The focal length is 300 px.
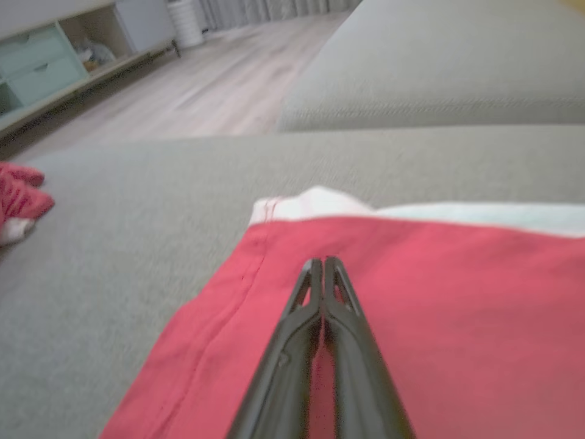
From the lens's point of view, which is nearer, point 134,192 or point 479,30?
point 134,192

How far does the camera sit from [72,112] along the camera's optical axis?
6.968 ft

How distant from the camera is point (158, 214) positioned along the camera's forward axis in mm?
232

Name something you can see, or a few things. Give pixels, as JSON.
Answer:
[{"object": "folded red garment", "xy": [507, 305]}]

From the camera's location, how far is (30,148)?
174.6 cm

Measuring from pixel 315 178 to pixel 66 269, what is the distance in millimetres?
179

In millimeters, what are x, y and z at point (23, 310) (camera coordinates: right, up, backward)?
(-162, -55, -187)

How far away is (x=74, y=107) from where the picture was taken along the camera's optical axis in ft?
7.258

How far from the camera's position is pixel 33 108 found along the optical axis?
1.744 meters

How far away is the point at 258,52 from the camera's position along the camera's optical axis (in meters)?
2.310

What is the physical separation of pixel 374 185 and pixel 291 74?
1740 millimetres

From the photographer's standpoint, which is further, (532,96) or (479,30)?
(479,30)

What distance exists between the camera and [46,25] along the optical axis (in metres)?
1.793

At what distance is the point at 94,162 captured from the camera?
363 mm

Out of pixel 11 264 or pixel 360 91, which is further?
pixel 360 91

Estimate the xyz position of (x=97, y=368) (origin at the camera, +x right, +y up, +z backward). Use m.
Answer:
(-0.091, -0.070, -0.141)

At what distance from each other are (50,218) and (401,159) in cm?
29.4
